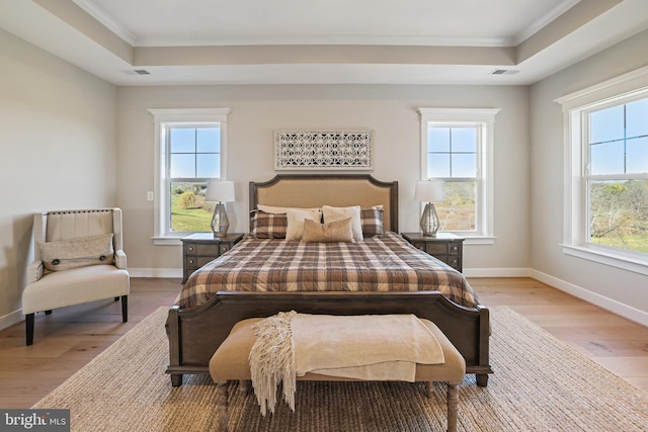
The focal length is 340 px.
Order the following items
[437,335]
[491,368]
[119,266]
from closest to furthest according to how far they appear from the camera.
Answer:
[437,335], [491,368], [119,266]

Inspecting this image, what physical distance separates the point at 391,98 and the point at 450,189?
1.45 m

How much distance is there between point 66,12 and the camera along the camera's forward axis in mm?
2807

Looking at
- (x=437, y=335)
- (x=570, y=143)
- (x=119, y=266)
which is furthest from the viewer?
(x=570, y=143)

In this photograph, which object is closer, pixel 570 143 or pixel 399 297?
pixel 399 297

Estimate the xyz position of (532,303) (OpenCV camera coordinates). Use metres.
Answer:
(2.18, 0.91, 3.52)

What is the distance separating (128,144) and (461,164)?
4450mm

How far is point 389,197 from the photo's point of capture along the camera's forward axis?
4.32 meters

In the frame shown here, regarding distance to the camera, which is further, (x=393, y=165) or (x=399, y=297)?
(x=393, y=165)

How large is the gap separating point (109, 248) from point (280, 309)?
229 centimetres

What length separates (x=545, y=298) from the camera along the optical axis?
3646mm

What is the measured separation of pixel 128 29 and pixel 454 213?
14.4ft

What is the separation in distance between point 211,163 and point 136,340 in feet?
8.21

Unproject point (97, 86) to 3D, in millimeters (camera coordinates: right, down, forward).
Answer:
(-2733, -1565, 4055)

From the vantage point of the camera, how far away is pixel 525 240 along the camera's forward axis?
14.8 ft

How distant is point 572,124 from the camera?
3.76 meters

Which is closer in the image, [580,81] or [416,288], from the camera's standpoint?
[416,288]

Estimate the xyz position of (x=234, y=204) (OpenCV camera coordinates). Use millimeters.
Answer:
(-1180, -147, 4422)

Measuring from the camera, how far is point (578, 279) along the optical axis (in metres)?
3.70

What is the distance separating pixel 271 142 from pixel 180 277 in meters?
2.17

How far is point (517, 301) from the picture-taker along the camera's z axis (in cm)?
355

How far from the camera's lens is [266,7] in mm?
3012

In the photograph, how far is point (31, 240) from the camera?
126 inches
